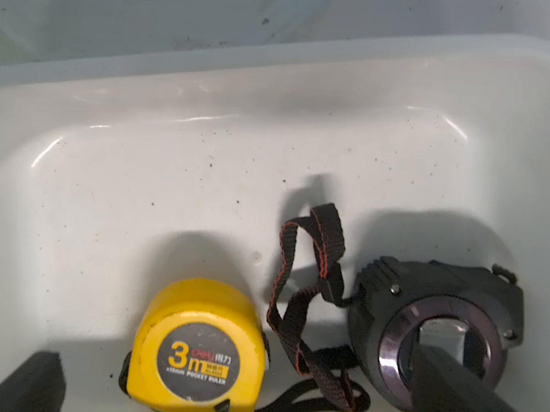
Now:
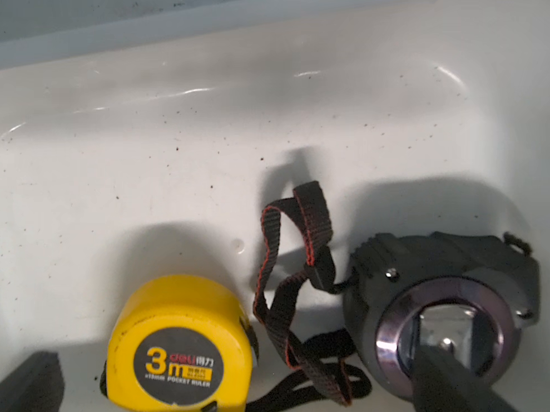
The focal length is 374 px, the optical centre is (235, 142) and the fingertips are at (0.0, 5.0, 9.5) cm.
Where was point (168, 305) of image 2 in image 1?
[194, 302]
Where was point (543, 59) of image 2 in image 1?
[526, 115]
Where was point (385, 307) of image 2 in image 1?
[388, 319]
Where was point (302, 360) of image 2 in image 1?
[312, 364]
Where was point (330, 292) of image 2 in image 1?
[338, 305]
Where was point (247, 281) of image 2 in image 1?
[261, 292]
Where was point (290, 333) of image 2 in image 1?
[300, 341]
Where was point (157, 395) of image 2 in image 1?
[175, 389]
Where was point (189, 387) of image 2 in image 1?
[206, 383]
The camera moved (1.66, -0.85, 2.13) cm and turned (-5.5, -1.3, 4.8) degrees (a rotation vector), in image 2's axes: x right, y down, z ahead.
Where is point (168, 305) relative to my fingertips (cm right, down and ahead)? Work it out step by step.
Same point in image 1: (194, 302)
Lens distortion: small
Corrected for the turn = (194, 302) rotated by (5.5, 1.3, -4.8) degrees = (215, 263)
Shift in x = 215 - 168 = 47 px
Pixels from centre = 215 - 235 = -20 px
Depth = (focal length * move right - pixels from centre * move ahead) / shift = (374 * 1.66 - (-20) * 2.13) / 47 = (620.84 - (-42.6)) / 47 = 663.44 / 47 = 14.1 cm
Right of the camera: about -2.5 cm
Down from the camera: about 5.7 cm
Offset = (right, down, depth) - fingertips = (-2.5, 5.7, 14.1) - (0.0, 5.0, 9.5) = (-2.5, 0.7, 4.6) cm
Would closing now pinch that exact spot? no
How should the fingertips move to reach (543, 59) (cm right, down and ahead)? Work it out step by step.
Same point in image 1: (526, 115)
Lens distortion: small
Corrected for the turn = (526, 115) rotated by (5.5, 1.3, -4.8) degrees = (539, 52)
Shift in y = 52 - 59 = -7 px, too small to triangulate
Depth: about 11.7 cm
Right of the camera: about 9.6 cm
Down from the camera: about -2.4 cm
Offset = (right, down, depth) - fingertips = (9.6, -2.4, 11.7) - (0.0, 5.0, 9.5) = (9.6, -7.4, 2.2) cm
Would closing now pinch that exact spot? no
